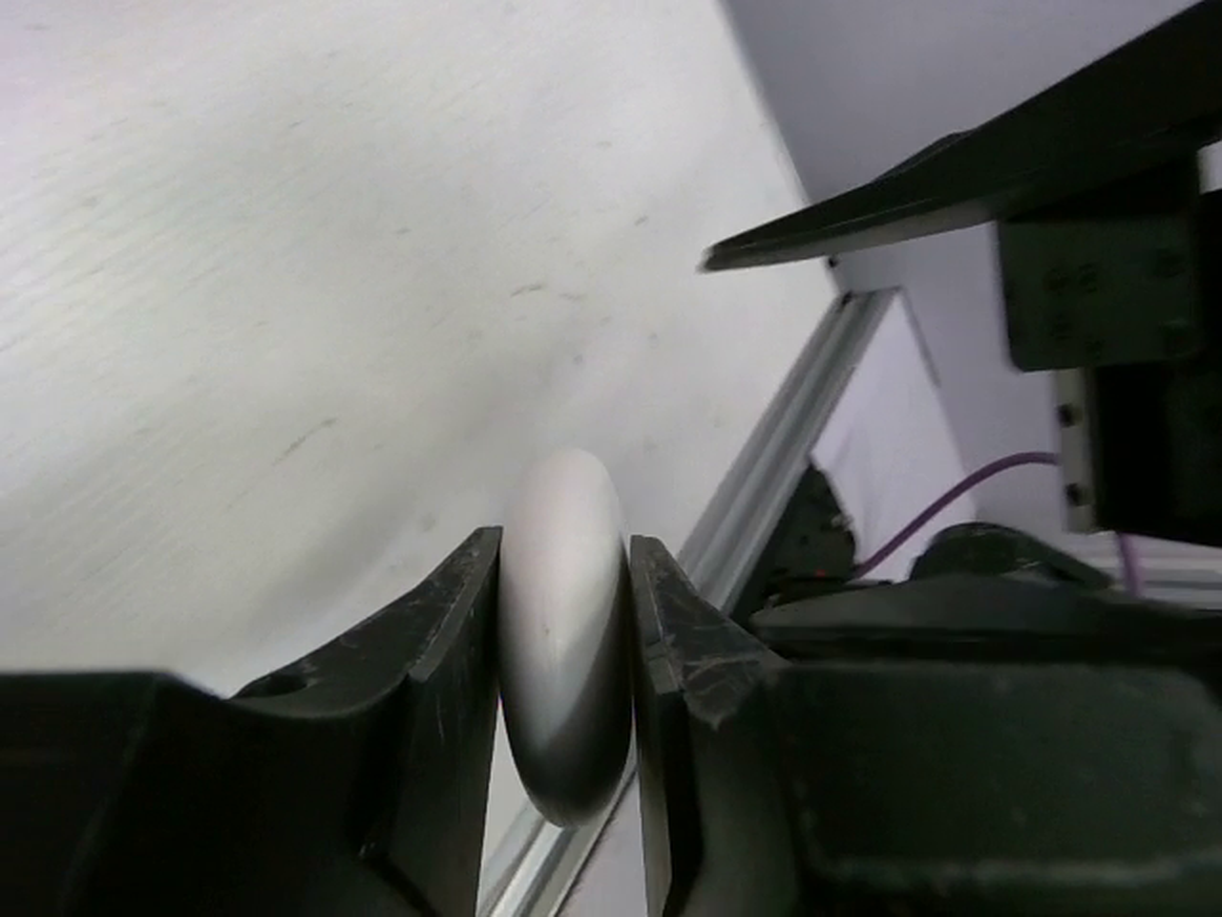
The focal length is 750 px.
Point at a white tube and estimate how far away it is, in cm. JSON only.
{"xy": [560, 648], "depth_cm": 10.4}
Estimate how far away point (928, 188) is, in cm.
14.0
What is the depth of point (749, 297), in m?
0.41
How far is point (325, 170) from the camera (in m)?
0.24
